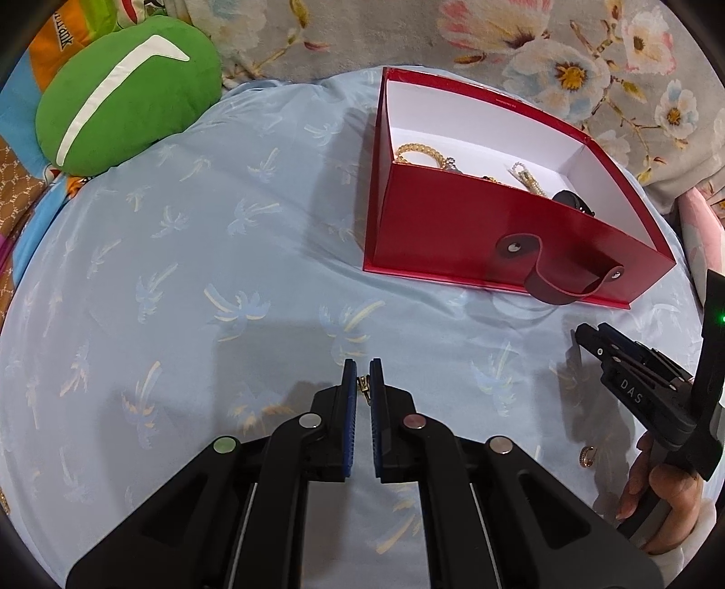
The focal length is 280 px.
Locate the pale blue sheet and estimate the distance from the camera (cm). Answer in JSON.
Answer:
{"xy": [181, 294], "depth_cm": 17.7}

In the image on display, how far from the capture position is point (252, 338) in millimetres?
168

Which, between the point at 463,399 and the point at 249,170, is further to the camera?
the point at 249,170

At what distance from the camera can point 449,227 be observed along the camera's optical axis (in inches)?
6.48

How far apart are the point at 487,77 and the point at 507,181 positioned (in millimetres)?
250

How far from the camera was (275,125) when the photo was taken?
306mm

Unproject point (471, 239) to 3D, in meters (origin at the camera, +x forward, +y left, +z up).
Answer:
(0.172, -0.072, 0.036)

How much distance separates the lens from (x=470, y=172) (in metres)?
0.291

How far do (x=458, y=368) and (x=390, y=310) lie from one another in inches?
2.38

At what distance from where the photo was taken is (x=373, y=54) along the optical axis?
1.117 ft

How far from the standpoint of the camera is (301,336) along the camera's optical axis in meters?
0.173

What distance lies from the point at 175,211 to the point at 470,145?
0.374 m

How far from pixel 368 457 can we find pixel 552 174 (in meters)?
0.451

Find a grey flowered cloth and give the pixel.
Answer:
(566, 45)

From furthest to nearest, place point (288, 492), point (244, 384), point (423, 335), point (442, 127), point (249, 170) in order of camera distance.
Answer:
point (442, 127)
point (249, 170)
point (423, 335)
point (244, 384)
point (288, 492)

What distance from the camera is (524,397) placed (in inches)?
6.40

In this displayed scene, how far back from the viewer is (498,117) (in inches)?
11.29

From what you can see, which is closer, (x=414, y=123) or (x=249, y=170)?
(x=249, y=170)

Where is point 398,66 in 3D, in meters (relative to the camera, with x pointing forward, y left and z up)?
(0.351, -0.061, 0.382)
